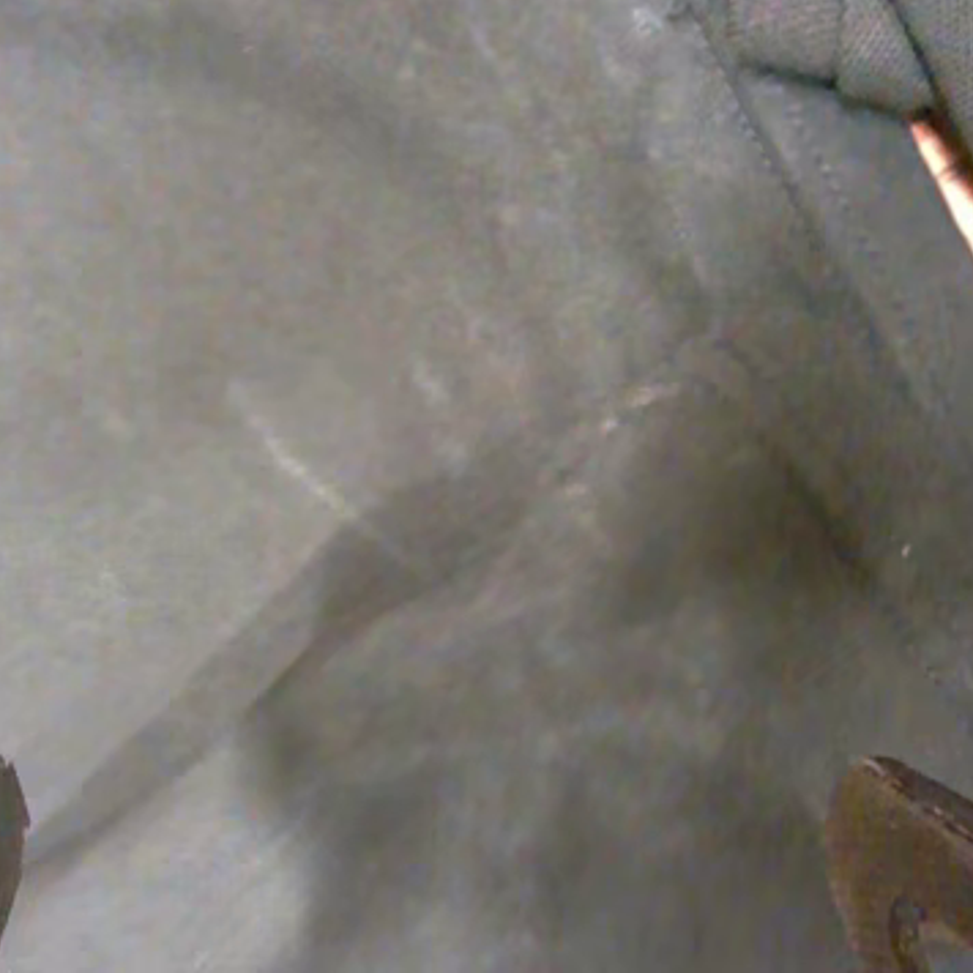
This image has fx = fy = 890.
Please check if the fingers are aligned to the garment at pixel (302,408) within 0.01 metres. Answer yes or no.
No.

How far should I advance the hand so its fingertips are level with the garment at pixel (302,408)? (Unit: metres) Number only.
0.081

